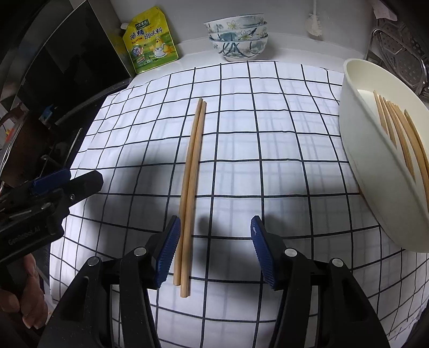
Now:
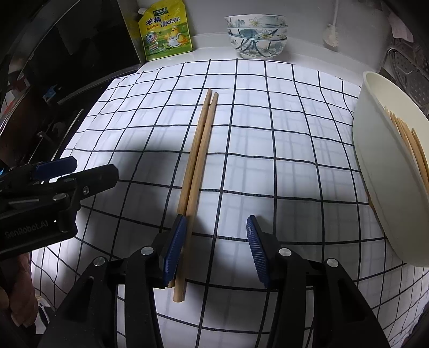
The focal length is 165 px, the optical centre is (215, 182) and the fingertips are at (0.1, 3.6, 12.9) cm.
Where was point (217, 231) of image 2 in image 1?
[212, 232]
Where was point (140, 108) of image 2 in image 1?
[135, 124]
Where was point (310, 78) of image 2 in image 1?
[294, 73]
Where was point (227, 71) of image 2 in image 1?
[212, 77]
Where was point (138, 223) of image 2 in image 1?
[144, 231]
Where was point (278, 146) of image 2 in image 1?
[264, 147]
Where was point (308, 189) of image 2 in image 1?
[294, 185]
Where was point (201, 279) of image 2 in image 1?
[201, 275]
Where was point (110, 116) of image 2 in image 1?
[108, 134]
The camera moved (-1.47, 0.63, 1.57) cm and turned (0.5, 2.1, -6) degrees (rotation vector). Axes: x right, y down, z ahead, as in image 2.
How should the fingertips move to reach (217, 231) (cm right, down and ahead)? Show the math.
In image 1: (212, 232)
Lens distortion: too large to triangulate
Estimated depth ~ 12.6 cm
Right of the camera ~ 0.2 cm
Down from the camera ~ 3.9 cm
Offset = (right, down, depth) - fingertips = (0.2, 3.9, 12.6) - (0.1, 3.6, 12.9) = (0.1, 0.3, -0.3) cm
Between the fingers? yes
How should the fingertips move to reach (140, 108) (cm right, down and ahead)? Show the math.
In image 1: (135, 124)
Lens distortion: too large to triangulate
Estimated depth ~ 20.9 cm
Right of the camera ~ -11.1 cm
Down from the camera ~ -10.9 cm
Offset = (right, down, depth) - fingertips = (-11.1, -10.9, 20.9) - (0.1, 3.6, 12.9) = (-11.2, -14.5, 8.0) cm
Between the fingers? no
